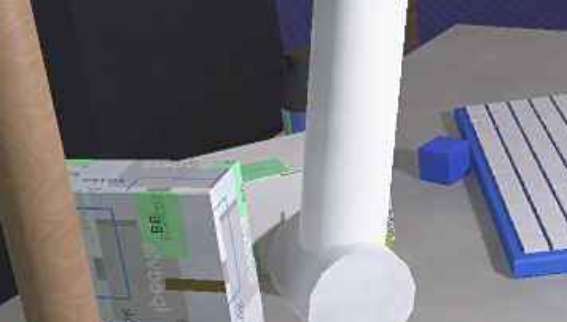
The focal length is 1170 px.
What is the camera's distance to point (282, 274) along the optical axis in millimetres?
604

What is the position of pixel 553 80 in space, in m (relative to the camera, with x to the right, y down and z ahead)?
(0.257, -0.077, 1.113)

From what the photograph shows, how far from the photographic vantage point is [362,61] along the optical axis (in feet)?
1.800

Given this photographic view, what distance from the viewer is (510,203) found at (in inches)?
33.07

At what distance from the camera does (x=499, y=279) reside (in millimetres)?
771

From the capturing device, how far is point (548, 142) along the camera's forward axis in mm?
931

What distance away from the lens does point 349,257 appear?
0.568 meters

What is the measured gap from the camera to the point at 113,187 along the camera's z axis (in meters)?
0.546

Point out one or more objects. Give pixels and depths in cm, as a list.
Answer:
- cube (443,160): 91.2 cm

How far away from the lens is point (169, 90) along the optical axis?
213.0 centimetres
